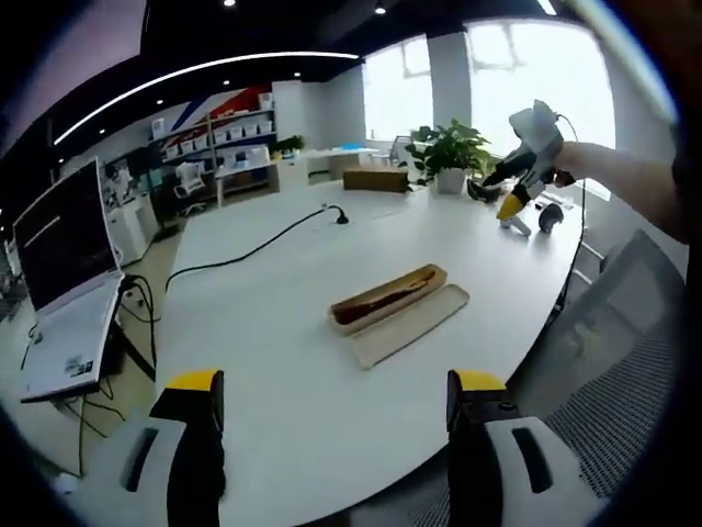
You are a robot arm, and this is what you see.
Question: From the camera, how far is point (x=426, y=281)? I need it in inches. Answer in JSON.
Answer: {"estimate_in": 16.1}

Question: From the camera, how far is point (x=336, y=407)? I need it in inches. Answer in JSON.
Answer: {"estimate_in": 9.5}

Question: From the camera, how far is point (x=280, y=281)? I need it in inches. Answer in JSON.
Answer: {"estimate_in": 18.5}

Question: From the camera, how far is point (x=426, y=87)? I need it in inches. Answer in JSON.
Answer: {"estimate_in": 98.8}

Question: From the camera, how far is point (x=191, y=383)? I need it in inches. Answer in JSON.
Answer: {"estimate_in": 3.1}

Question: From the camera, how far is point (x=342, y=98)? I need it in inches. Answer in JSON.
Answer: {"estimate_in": 172.4}

